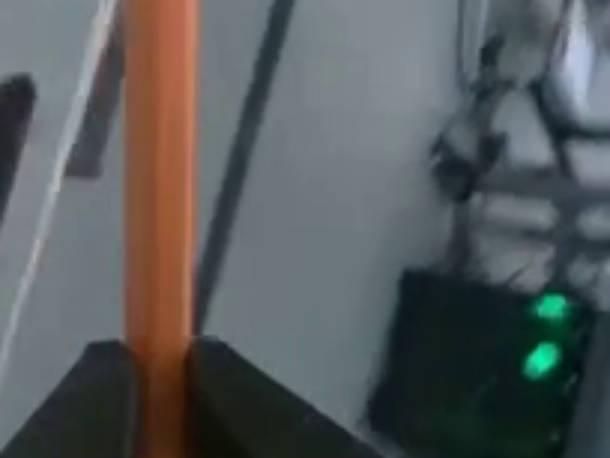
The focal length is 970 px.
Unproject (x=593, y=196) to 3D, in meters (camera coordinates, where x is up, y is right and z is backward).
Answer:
(0.093, 0.765, -2.941)

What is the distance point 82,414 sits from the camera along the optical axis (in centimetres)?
8.4

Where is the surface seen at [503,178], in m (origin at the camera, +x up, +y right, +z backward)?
(0.151, 0.558, -3.073)

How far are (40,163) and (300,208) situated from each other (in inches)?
78.15

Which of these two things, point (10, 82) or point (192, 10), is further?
point (10, 82)

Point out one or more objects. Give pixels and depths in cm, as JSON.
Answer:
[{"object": "pencil", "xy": [156, 22], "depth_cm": 9.7}]

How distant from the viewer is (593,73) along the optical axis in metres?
3.394

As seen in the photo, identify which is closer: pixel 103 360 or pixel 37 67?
pixel 103 360

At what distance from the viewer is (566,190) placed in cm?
298.6

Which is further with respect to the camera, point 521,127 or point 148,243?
point 521,127

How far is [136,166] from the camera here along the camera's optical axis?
101 mm

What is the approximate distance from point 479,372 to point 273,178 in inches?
32.92

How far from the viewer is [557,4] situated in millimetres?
3172

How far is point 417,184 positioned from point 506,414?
0.627 m

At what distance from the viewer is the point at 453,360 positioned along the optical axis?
8.648 feet

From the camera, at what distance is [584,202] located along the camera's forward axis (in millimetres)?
2965

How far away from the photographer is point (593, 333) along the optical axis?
2551 millimetres

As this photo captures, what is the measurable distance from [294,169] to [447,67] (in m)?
0.799
